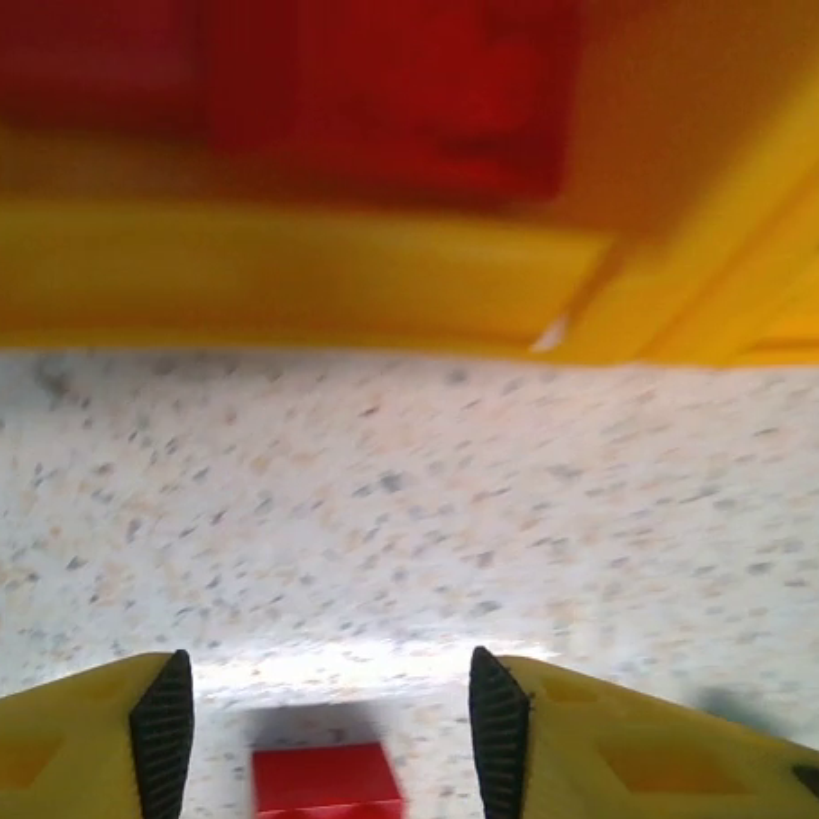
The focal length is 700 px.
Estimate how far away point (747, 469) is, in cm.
16.5
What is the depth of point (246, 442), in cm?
14.4
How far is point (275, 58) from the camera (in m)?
0.093
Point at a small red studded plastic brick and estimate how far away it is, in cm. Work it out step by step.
Position in the image: (329, 803)
Endpoints: (255, 804), (403, 804)
Apparent size = 403 - 255 = 148 px
True size ≈ 3.1 cm
Distance = focal length × true size / apparent size = 700 × 3.1 / 148 = 14.7 cm
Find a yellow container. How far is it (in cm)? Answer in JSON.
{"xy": [733, 125], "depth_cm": 8.4}
